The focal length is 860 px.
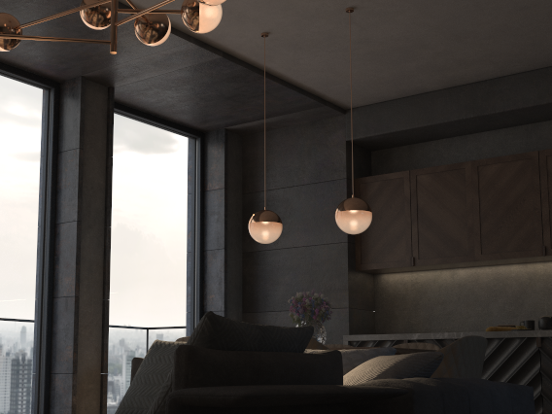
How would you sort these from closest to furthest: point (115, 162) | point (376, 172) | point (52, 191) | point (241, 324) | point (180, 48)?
point (241, 324) < point (180, 48) < point (52, 191) < point (115, 162) < point (376, 172)

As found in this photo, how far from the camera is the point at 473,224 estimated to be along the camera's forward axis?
24.3ft

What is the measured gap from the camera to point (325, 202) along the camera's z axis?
8096mm

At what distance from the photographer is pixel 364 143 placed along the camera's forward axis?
8.18 metres

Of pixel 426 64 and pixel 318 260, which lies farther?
pixel 318 260

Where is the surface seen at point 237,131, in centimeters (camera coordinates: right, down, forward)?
(-39, -75, 863)

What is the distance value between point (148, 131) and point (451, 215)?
2.85 m

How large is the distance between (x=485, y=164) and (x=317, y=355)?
16.6ft

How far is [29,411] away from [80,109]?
2.44 m

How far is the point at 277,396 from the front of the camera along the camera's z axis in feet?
6.82

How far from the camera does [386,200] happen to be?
790 cm

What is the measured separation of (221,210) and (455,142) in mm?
2276

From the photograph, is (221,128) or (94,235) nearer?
(94,235)

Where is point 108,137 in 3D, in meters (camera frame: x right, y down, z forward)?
(-1.41, -0.58, 7.14)

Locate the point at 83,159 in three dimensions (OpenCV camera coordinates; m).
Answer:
(-1.56, -0.38, 6.85)

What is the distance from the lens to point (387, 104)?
789cm

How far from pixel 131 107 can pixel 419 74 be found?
2.56 metres

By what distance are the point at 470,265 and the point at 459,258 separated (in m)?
0.26

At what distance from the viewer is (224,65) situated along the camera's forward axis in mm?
6796

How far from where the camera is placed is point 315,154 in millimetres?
8250

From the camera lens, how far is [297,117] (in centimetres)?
818

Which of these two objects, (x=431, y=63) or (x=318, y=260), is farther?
(x=318, y=260)

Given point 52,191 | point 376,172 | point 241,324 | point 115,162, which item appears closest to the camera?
point 241,324
